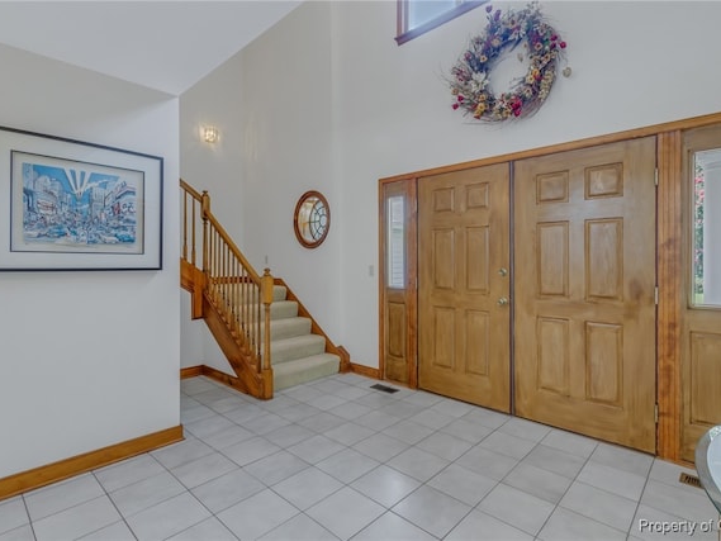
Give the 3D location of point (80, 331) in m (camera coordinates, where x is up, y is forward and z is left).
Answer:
(-0.36, 2.34, 1.66)

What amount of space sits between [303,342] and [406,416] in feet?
5.30

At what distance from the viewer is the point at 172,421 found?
2.74 metres

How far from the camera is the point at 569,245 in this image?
2769 millimetres

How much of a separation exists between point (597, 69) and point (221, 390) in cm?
420

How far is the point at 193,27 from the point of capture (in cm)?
186

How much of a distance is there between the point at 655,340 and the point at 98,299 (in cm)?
351

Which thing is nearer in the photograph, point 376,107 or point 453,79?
point 453,79

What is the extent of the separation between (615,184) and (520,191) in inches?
25.2

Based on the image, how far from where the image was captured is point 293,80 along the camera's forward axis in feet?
16.4

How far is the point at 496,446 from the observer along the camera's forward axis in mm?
2622

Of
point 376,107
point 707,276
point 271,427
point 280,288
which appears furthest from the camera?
point 280,288

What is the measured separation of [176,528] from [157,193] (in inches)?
76.8

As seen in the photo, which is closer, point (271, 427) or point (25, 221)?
point (25, 221)

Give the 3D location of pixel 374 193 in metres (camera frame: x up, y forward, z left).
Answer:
(0.82, 4.09, -0.15)

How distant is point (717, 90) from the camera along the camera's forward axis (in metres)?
2.18

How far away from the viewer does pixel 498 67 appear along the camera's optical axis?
3078 millimetres

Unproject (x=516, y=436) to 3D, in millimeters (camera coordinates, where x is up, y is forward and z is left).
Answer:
(-1206, 2773, -1134)

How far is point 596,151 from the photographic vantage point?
2.64 metres

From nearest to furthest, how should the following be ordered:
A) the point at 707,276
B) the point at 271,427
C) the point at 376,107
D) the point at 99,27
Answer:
the point at 99,27, the point at 707,276, the point at 271,427, the point at 376,107

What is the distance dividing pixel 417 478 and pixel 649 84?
2845 millimetres

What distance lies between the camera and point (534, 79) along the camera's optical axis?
9.09 feet
